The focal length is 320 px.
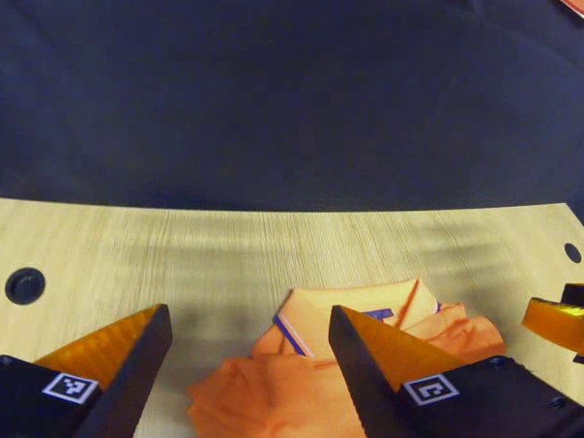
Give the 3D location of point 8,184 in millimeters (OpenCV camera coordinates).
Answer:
(-456, -48, 341)

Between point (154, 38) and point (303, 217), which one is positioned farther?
point (303, 217)

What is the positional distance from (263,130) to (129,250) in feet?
0.709

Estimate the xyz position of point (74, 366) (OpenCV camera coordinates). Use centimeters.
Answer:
(-7.3, 6.3, 7.7)

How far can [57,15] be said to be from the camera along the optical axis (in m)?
0.166

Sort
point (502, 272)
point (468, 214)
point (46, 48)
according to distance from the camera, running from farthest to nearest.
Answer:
point (468, 214) → point (502, 272) → point (46, 48)

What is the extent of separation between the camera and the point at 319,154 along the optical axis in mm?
336

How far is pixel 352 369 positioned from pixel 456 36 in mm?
315

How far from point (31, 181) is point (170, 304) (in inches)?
12.40

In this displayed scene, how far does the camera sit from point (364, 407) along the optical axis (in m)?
0.094

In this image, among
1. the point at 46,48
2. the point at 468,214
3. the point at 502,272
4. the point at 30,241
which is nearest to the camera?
the point at 46,48

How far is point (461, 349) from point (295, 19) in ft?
1.313

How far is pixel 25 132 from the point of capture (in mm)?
273

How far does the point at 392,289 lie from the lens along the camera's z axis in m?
0.328

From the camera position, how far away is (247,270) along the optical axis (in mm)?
328

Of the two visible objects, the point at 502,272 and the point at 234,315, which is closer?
the point at 234,315

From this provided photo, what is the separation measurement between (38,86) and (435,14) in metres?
0.424

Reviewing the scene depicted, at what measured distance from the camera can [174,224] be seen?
0.358 metres

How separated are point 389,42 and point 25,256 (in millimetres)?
481

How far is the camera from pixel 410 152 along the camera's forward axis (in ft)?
1.112

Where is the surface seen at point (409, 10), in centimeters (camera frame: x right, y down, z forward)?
(11.3, -20.1, 19.9)

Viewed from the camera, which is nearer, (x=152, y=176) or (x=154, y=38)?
(x=154, y=38)

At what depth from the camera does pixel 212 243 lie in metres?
0.348
